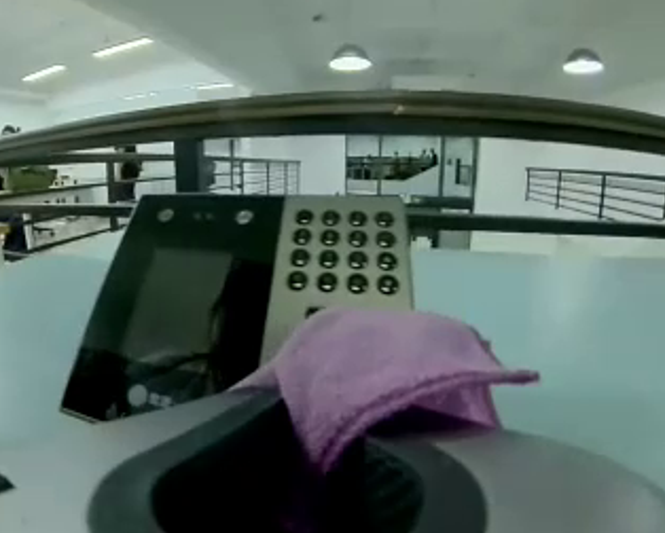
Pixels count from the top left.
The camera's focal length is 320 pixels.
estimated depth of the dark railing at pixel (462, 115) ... 0.537 meters.
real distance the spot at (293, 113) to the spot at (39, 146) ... 0.783 meters.
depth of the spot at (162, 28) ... 2.475 meters.
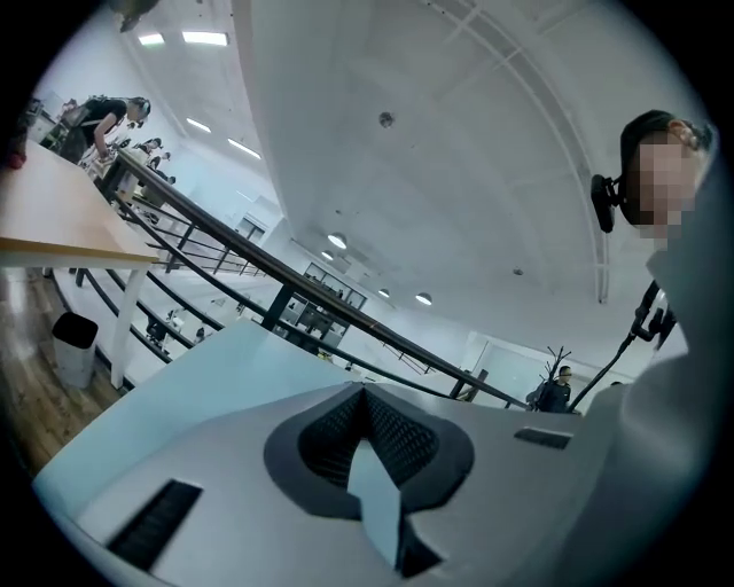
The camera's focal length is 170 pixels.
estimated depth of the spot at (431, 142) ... 2.125 meters.
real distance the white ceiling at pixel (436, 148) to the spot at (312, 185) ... 3.267 meters.
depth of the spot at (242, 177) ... 4.380 meters.
